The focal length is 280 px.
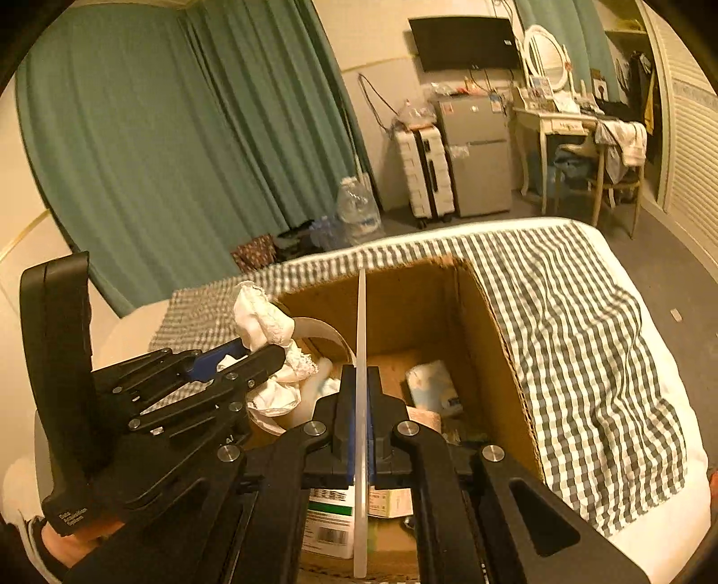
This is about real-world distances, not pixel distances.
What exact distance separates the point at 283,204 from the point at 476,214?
1509 millimetres

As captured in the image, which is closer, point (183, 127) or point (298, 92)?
point (183, 127)

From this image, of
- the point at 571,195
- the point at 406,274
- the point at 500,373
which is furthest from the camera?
the point at 571,195

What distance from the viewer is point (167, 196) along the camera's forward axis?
1.119m

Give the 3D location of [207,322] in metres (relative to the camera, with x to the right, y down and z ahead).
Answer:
(-0.347, 0.048, 0.575)

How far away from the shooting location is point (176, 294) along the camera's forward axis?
27.20 inches

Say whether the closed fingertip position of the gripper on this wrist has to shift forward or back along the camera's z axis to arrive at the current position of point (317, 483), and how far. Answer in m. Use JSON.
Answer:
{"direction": "back", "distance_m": 0.063}

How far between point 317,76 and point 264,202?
110.1 centimetres

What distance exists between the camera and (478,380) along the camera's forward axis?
0.280 metres

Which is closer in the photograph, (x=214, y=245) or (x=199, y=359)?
(x=199, y=359)

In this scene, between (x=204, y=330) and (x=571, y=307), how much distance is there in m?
0.710

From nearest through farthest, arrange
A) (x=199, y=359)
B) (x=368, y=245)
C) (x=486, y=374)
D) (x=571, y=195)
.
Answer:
(x=199, y=359), (x=486, y=374), (x=368, y=245), (x=571, y=195)

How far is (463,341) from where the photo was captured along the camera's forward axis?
0.337 m

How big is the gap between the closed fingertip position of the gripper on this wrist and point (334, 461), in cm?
6.0

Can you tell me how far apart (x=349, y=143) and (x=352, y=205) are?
0.643 metres

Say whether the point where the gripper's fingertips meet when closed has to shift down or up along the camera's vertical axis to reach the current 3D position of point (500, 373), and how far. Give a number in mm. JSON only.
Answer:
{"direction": "down", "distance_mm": 21}

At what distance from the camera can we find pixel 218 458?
0.060 meters

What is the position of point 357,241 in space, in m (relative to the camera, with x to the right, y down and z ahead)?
(0.000, -0.373, 1.717)

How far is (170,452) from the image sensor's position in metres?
0.077

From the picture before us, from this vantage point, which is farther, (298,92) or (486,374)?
(298,92)

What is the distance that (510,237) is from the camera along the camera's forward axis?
1.499ft

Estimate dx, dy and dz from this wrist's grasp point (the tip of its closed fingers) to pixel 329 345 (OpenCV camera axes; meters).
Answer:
(-0.039, 0.023, 0.239)

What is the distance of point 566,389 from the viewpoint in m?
0.256

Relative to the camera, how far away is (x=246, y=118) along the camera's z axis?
65.47 inches

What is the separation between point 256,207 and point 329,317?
2008 mm

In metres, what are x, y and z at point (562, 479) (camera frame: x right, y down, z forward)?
(0.214, 0.186, 0.184)

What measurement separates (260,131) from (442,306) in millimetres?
2128
